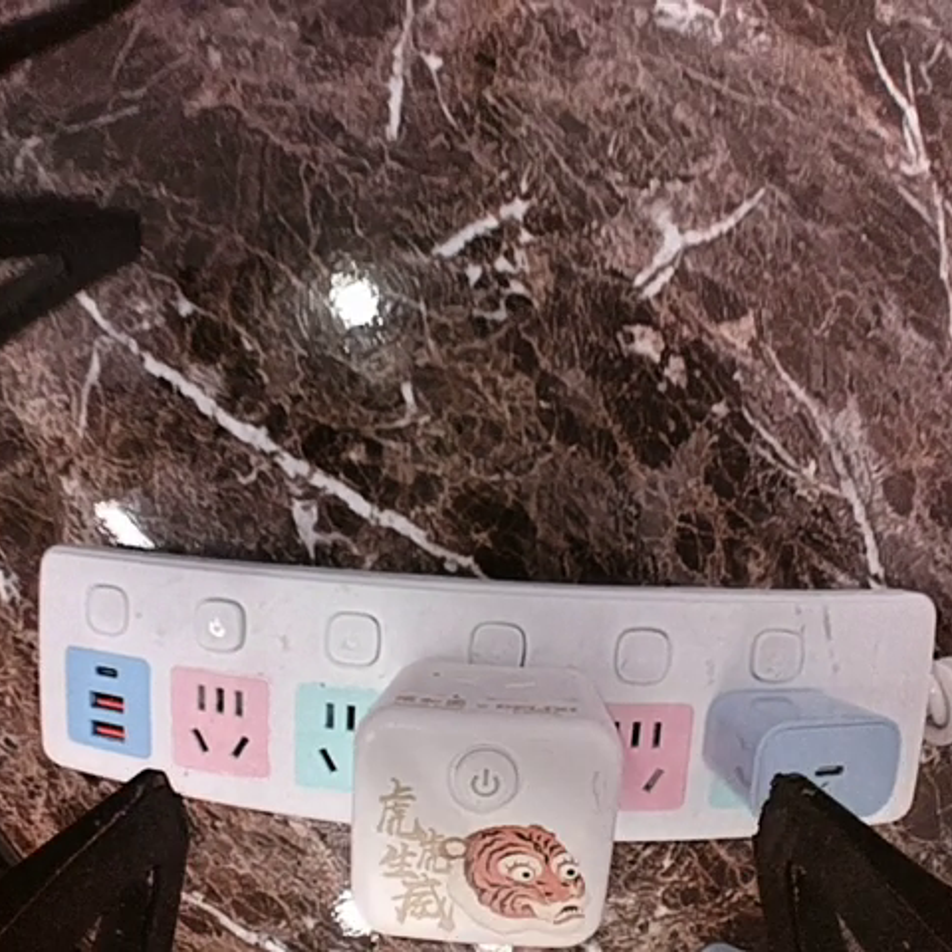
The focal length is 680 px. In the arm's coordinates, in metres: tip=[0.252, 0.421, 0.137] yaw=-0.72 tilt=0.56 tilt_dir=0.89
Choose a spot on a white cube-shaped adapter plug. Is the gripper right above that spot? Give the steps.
White cube-shaped adapter plug: pixel (486, 768)
Spot straight below the gripper: (479, 756)
Error right in the picture ≈ 0.002 m
Error up in the picture ≈ -0.002 m
Picture right, in the arm's axes = (cos(yaw), sin(yaw)) = (cos(-0.72), sin(-0.72)) = (0.752, -0.659)
Picture up, in the arm's axes = (-sin(yaw), cos(yaw)) = (0.659, 0.752)
Move = error right * picture right + error up * picture up = 0.002 * (0.752, -0.659) + (-0.002) * (0.659, 0.752) = (0.000, -0.003) m
New position = tip + move = (0.252, 0.421) + (0.000, -0.003) = (0.252, 0.418) m
Length of the move = sqrt(0.000^2 + (-0.003)^2) = 0.003 m
Lined up (within 0.02 m)? 0.003 < 0.02, so yes
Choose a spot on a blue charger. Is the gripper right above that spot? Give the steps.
Blue charger: pixel (764, 734)
Spot straight below the gripper: (479, 756)
Error right in the picture ≈ 0.067 m
Error up in the picture ≈ -0.004 m
Picture right, in the arm's axes = (cos(yaw), sin(yaw)) = (cos(-0.72), sin(-0.72)) = (0.752, -0.659)
Picture up, in the arm's axes = (-sin(yaw), cos(yaw)) = (0.659, 0.752)
Move = error right * picture right + error up * picture up = 0.067 * (0.752, -0.659) + (-0.004) * (0.659, 0.752) = (0.048, -0.047) m
New position = tip + move = (0.252, 0.421) + (0.048, -0.047) = (0.300, 0.374) m
Length of the move = sqrt(0.048^2 + (-0.047)^2) = 0.067 m
Lined up (within 0.02 m)? 0.067 >= 0.02, so no
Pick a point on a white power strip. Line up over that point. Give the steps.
White power strip: pixel (227, 675)
Spot straight below the gripper: (479, 756)
Error right in the picture ≈ -0.078 m
Error up in the picture ≈ 0.004 m
Picture right, in the arm's axes = (cos(yaw), sin(yaw)) = (cos(-0.72), sin(-0.72)) = (0.752, -0.659)
Picture up, in the arm's axes = (-sin(yaw), cos(yaw)) = (0.659, 0.752)
Move = error right * picture right + error up * picture up = -0.078 * (0.752, -0.659) + 0.004 * (0.659, 0.752) = (-0.056, 0.054) m
New position = tip + move = (0.252, 0.421) + (-0.056, 0.054) = (0.196, 0.475) m
Length of the move = sqrt((-0.056)^2 + 0.054^2) = 0.078 m
Lined up before the move (within 0.02 m)? 0.078 >= 0.02, so no
